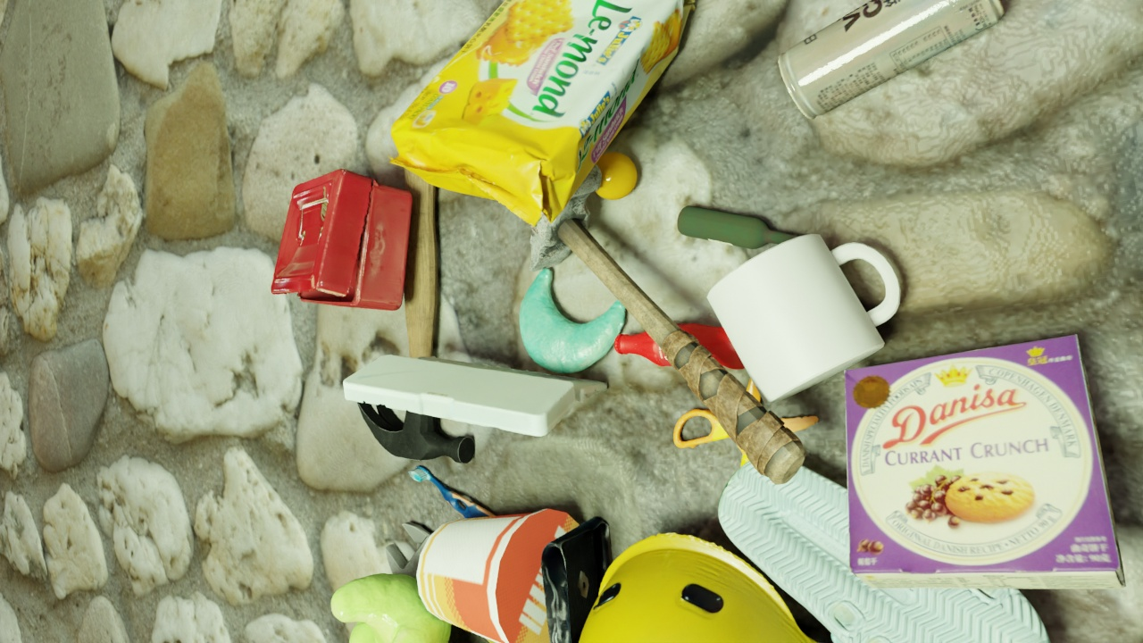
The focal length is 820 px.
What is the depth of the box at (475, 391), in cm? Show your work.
Opposite edges: (347, 377), (576, 409)
True span across the view ≈ 20.2 cm
Span in the image = √((576 − 347)² + (409 − 377)²) = 231 px
Depth = focal length × true span / span in the image = 820 × 20.2 / 231 = 71.7 cm
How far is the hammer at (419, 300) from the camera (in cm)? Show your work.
Opposite edges: (408, 172), (451, 459)
True span across the view ≈ 30.0 cm
Span in the image = √((451 − 408)² + (459 − 172)²) = 290 px
Depth = focal length × true span / span in the image = 820 × 30.0 / 290 = 84.8 cm
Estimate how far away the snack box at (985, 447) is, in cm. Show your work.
Opposite edges: (846, 466), (1103, 464)
True span across the view ≈ 16.2 cm
Span in the image = √((1103 − 846)² + (466 − 464)²) = 257 px
Depth = focal length × true span / span in the image = 820 × 16.2 / 257 = 51.7 cm
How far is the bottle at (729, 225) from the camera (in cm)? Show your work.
Opposite edges: (679, 213), (795, 237)
True span across the view ≈ 9.2 cm
Span in the image = √((795 − 679)² + (237 − 213)²) = 118 px
Depth = focal length × true span / span in the image = 820 × 9.2 / 118 = 63.9 cm
